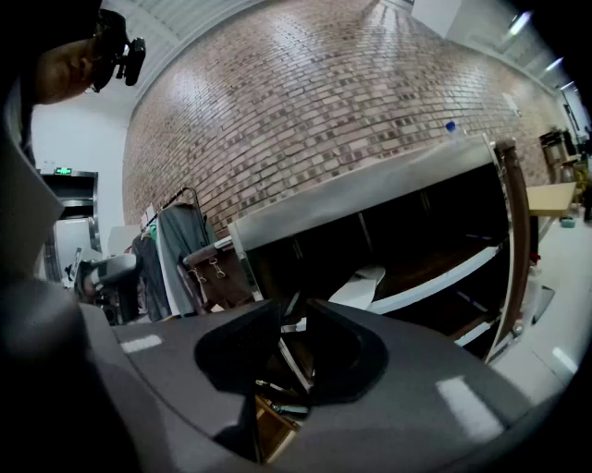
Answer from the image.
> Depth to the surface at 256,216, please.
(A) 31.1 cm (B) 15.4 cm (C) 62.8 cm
(A) 31.1 cm
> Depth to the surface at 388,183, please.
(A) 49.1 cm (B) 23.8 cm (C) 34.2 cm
(B) 23.8 cm
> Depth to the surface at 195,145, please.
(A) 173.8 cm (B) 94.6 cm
(B) 94.6 cm
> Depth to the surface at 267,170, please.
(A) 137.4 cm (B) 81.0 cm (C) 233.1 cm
(B) 81.0 cm
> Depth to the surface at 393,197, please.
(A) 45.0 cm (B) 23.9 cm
(B) 23.9 cm
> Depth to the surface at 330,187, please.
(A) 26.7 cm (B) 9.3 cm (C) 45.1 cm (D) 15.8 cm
(A) 26.7 cm
